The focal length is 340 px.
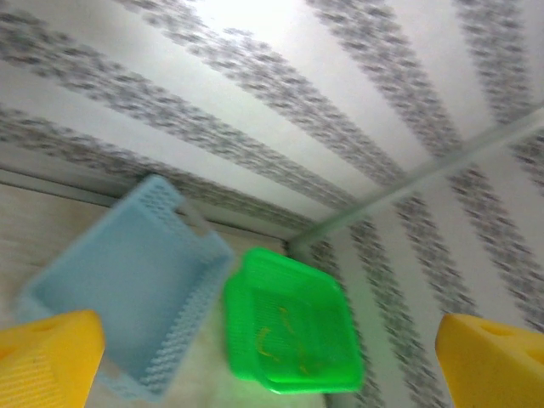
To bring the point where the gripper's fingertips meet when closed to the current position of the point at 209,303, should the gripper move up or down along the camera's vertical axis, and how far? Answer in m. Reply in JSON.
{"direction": "down", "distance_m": 0.120}

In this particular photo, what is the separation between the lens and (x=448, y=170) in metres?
0.76

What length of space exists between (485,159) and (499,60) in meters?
0.26

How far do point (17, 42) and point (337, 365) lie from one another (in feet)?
2.69

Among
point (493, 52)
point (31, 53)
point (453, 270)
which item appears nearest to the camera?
point (31, 53)

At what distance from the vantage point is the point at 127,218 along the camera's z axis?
0.58 metres

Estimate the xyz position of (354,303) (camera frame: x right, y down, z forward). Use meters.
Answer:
(0.226, 0.246, 0.853)

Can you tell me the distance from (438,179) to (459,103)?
0.22 m

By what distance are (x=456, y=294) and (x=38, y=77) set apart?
82.0 centimetres

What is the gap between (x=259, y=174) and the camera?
26.57 inches

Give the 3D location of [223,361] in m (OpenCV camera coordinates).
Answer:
(-0.077, 0.282, 0.606)

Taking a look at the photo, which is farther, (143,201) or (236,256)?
(236,256)

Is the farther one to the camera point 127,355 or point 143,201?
point 143,201

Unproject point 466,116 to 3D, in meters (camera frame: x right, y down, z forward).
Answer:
(0.393, -0.177, 0.651)

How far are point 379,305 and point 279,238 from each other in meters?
0.33

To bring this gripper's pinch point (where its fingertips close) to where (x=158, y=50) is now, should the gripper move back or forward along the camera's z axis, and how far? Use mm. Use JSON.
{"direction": "forward", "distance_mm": 298}

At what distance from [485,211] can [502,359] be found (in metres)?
0.76

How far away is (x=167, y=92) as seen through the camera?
0.45 metres

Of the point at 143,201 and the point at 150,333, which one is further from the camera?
the point at 143,201

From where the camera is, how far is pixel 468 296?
694 millimetres

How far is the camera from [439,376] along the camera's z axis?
69.7cm

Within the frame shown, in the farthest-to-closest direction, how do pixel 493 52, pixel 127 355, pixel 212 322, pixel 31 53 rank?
pixel 212 322, pixel 493 52, pixel 127 355, pixel 31 53

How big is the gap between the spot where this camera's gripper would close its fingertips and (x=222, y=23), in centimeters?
38.1

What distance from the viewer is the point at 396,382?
29.42 inches

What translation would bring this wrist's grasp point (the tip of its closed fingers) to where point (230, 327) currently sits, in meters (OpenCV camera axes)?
(-0.067, 0.192, 0.530)

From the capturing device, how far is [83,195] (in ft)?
1.86

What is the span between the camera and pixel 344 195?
32.90 inches
